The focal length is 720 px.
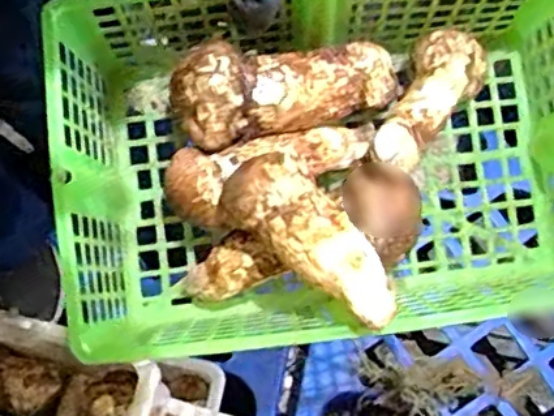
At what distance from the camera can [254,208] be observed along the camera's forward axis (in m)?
0.42

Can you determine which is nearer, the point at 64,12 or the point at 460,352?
the point at 64,12

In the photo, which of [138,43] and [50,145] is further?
[138,43]

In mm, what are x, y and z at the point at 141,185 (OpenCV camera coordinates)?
(-96, -16, 521)

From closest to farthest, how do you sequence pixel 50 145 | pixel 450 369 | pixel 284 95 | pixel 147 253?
pixel 50 145, pixel 284 95, pixel 147 253, pixel 450 369

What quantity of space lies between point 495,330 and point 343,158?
644 millimetres

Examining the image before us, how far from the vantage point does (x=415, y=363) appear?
3.286 feet

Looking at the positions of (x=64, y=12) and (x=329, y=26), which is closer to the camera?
(x=64, y=12)

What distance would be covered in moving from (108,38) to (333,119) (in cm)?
15.5

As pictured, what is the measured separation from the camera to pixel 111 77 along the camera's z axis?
51.0 cm

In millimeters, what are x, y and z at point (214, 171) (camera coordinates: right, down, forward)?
(-39, -23, 459)

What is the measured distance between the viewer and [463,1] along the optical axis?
47.8 centimetres

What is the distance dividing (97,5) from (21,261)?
683mm

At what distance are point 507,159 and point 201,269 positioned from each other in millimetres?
239

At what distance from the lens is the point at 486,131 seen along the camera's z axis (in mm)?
532

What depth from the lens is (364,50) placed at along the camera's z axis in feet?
1.57

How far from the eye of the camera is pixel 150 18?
0.46m

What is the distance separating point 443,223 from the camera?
52.5cm

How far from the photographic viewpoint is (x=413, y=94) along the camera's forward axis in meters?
0.48

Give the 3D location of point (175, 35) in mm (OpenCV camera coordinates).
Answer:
(-67, -114, 483)

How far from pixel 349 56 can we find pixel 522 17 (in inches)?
5.79

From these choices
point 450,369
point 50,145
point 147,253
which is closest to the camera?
point 50,145

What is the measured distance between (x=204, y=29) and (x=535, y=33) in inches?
9.39
